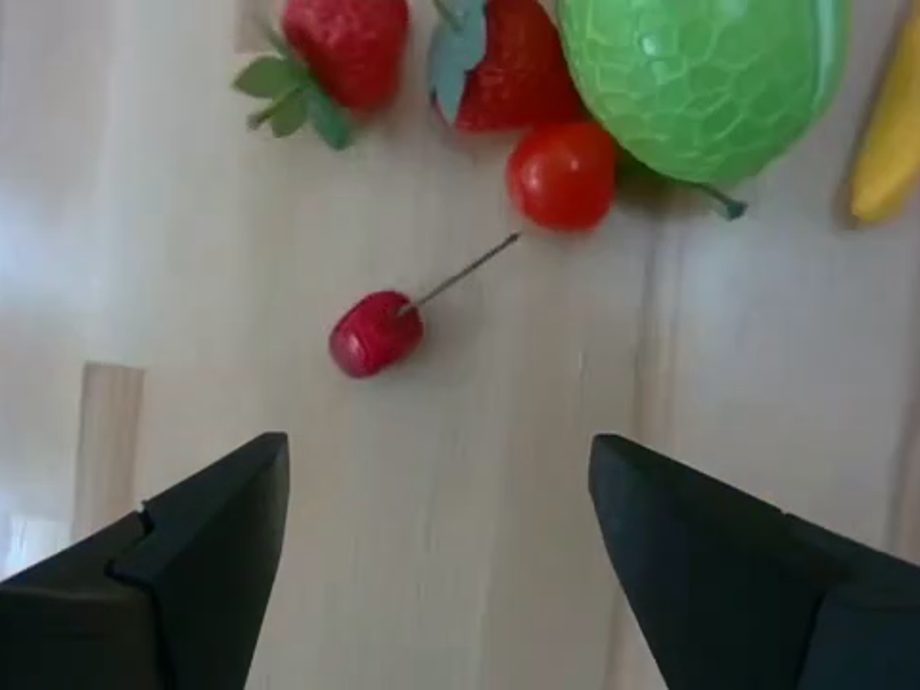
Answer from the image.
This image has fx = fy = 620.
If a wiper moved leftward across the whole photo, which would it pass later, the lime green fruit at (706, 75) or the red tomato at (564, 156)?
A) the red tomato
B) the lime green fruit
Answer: A
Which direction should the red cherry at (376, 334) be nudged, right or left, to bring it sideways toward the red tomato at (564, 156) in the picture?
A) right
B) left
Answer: A
